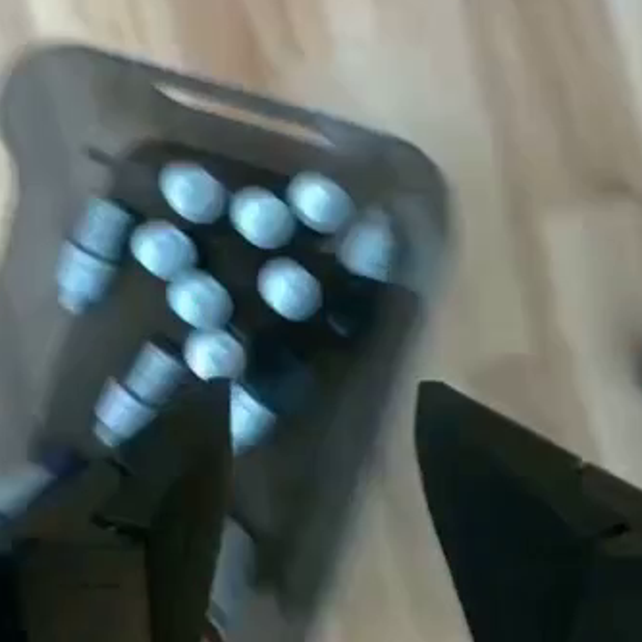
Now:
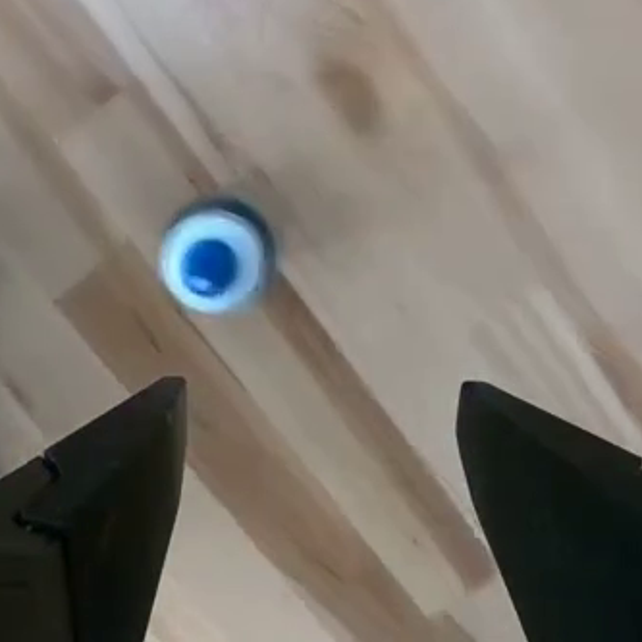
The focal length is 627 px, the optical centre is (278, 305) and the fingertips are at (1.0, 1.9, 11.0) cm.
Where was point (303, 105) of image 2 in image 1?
out of view
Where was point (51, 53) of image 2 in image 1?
[578, 129]
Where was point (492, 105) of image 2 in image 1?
out of view
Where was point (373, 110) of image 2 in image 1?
out of view
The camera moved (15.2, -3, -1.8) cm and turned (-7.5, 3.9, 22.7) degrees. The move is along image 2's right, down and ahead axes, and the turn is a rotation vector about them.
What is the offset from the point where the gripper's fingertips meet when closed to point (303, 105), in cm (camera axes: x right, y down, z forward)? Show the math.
Match in image 1: out of view, so can't triangulate
Estimated depth ~ 25.4 cm
Right of the camera = (x - centre x) * depth / focal length = (303 - 278) * 25.4 / 627 = 1.0 cm
Down from the camera = (y - centre y) * depth / focal length = (105 - 305) * 25.4 / 627 = -8.1 cm
From the fingertips = (right, down, depth) - fingertips = (1.0, -8.1, 25.4) - (1.0, 1.9, 11.0) = (0.0, -10.0, 14.4) cm
Between the fingers? no
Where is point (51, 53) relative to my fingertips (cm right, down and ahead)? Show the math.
Match in image 1: (578, 129)
Lens distortion: small
Without the rotation = (578, 129) rotated by (7.5, -3.9, -22.7) degrees = (435, -55)
Disparity in x = 435 - 51 = 384 px
Pixels from centre = 435 - 278 = 157 px
Depth = (focal length * move right - pixels from centre * move ahead) / disparity = (627 * 15.2 - 157 * (-1.8)) / 384 = (9530.4 - (-282.6)) / 384 = 9813 / 384 = 25.6 cm
Right of the camera ~ -9.4 cm
Down from the camera ~ -10.4 cm
From the fingertips = (right, down, depth) - fingertips = (-9.4, -10.4, 25.6) - (1.0, 1.9, 11.0) = (-10.4, -12.3, 14.6) cm
Between the fingers? no
